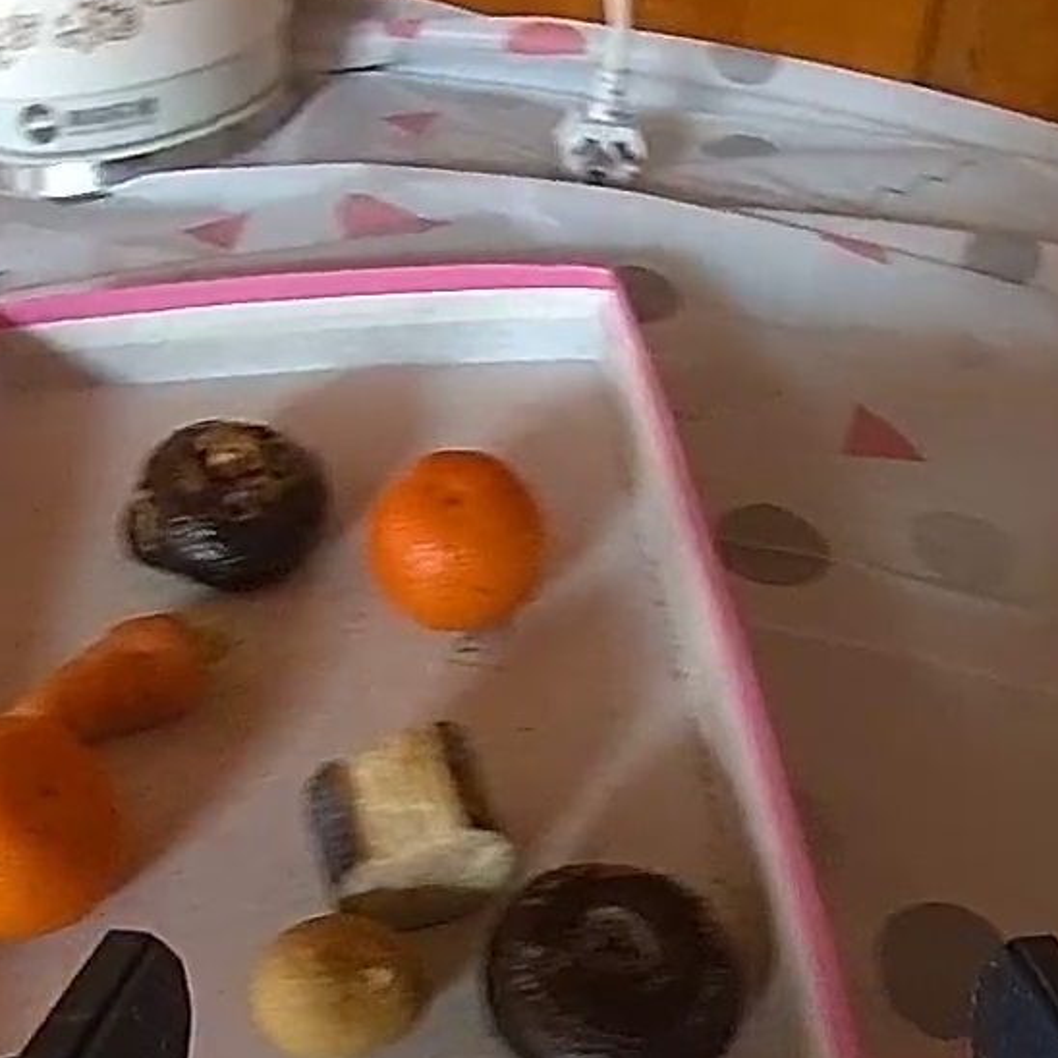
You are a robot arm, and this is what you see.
Which one's nearer, the white kettle near column 95, row 0 or the cut roll near column 404, row 815? Tell me briefly. -> The cut roll.
Confirm or deny: the cut roll near column 404, row 815 is wider than 1 cm. True or false? -> True.
